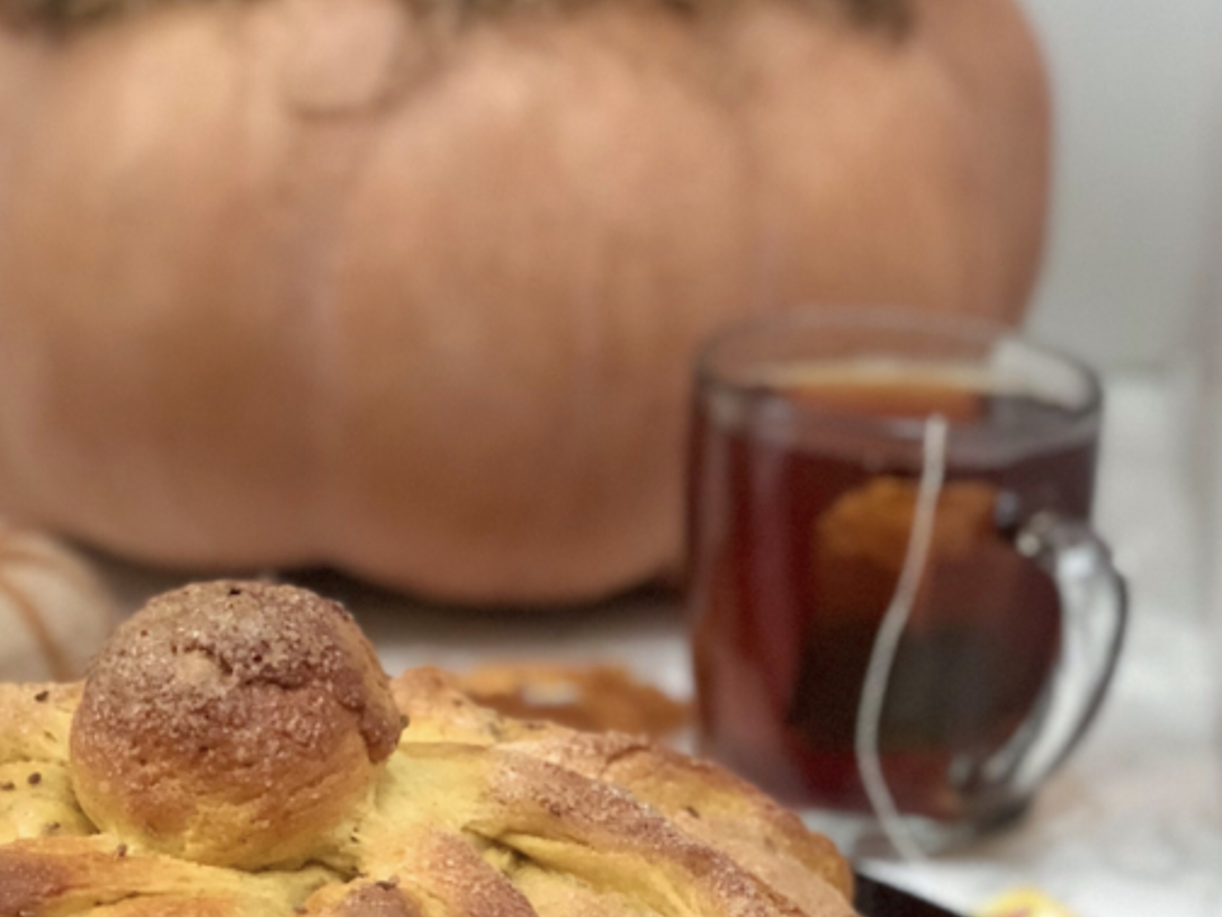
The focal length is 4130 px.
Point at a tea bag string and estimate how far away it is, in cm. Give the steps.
Position in the image: (893, 639)
Opposite edges: (888, 843), (934, 411)
Apparent span = √((934 − 888)² + (843 − 411)²) = 434 px
Real span ≈ 9.8 cm
Distance = focal length × real span ÷ apparent span = 4130 × 9.8 ÷ 434 = 93.3 cm
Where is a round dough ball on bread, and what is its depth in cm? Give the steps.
Position in the image: (233, 726)
Opposite edges: (73, 762), (386, 687)
Apparent span = √((386 − 73)² + (762 − 687)²) = 322 px
Real span ≈ 5.6 cm
Distance = focal length × real span ÷ apparent span = 4130 × 5.6 ÷ 322 = 71.8 cm
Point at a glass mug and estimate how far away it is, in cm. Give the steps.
Position in the image: (895, 568)
Opposite edges: (871, 314), (927, 847)
Apparent span = √((927 − 871)² + (847 − 314)²) = 536 px
Real span ≈ 12.2 cm
Distance = focal length × real span ÷ apparent span = 4130 × 12.2 ÷ 536 = 94.0 cm
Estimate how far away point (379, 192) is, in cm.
102.5
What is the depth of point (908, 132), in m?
1.057
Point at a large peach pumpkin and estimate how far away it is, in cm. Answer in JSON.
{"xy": [381, 248], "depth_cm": 102.6}
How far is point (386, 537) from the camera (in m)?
1.077
